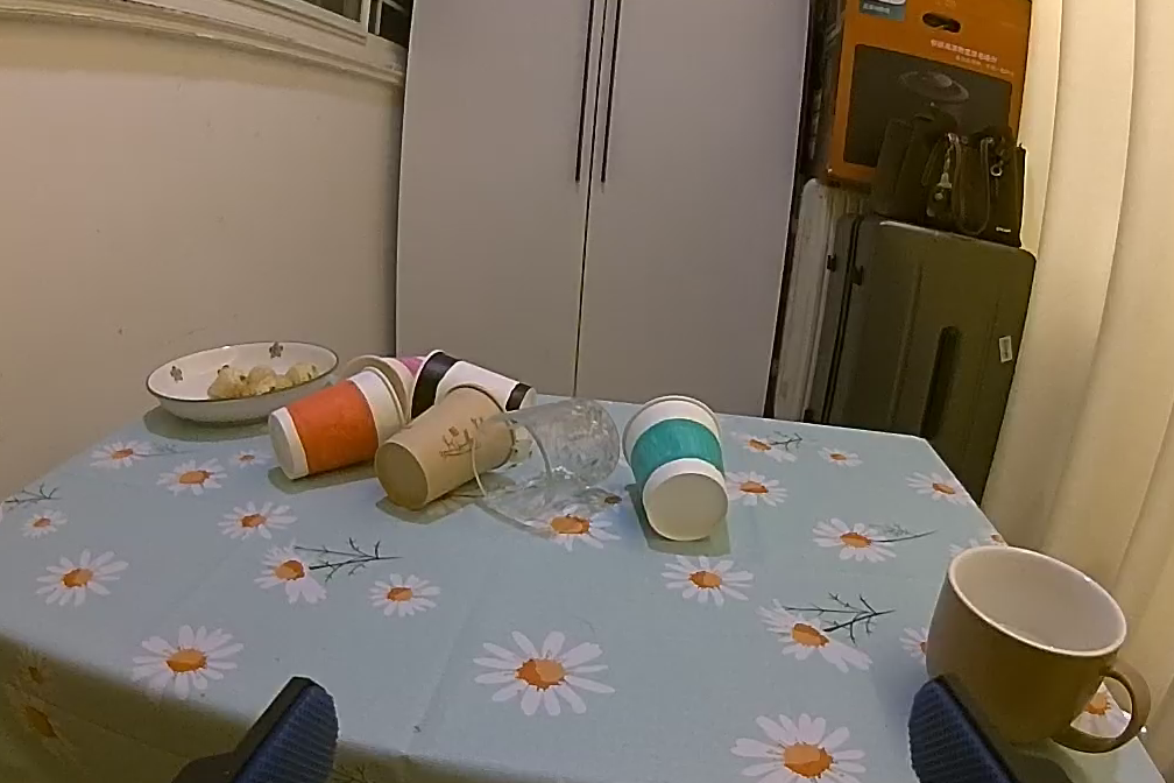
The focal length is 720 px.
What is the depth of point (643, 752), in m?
0.298
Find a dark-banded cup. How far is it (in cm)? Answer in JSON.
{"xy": [453, 373], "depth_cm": 57.7}
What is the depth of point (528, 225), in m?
1.734
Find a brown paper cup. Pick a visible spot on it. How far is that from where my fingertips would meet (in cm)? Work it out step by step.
Where the fingertips would meet: pixel (624, 687), depth: about 12.9 cm
Brown paper cup: pixel (447, 453), depth: about 48.1 cm
Ahead = object depth - fingertip depth = 48.1 - 12.9 = 35.2 cm
Right of the fingertips: about -11.8 cm
Down from the fingertips: about -6.2 cm
Distance = sqrt(ahead^2 + right^2 + down^2) = sqrt(35.2^2 + (-11.8)^2 + (-6.2)^2) = 37.6 cm
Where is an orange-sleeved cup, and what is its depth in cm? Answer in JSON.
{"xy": [331, 430], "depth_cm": 50.4}
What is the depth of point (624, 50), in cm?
152.8
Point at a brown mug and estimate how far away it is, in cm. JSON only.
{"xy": [1030, 649], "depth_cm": 26.9}
